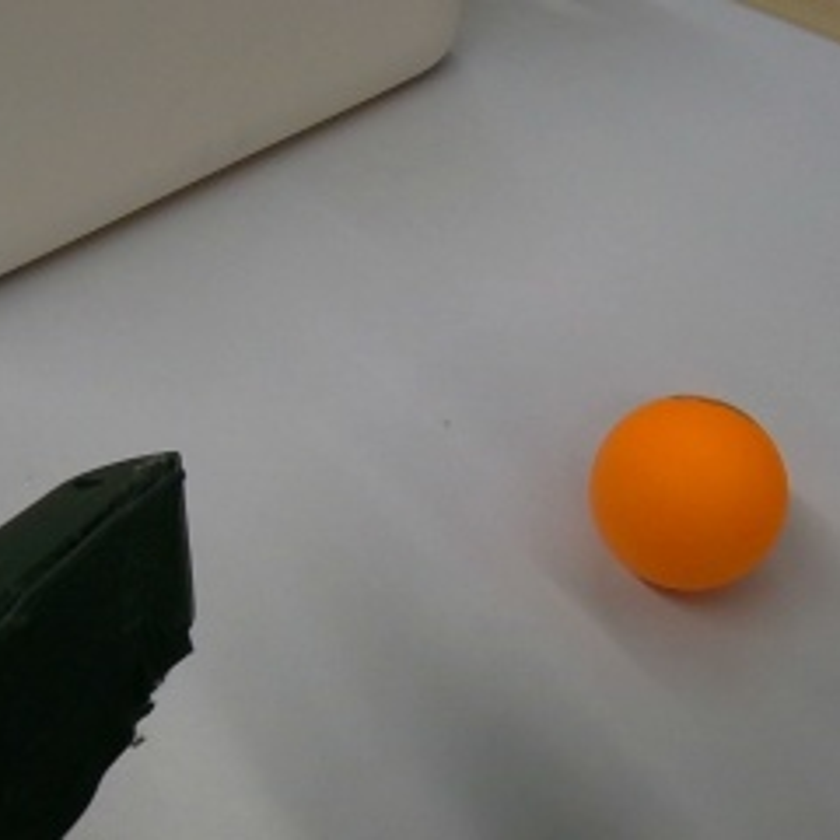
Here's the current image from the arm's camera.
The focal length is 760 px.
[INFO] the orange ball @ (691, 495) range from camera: 14.5 centimetres
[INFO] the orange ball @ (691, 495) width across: 3.8 centimetres
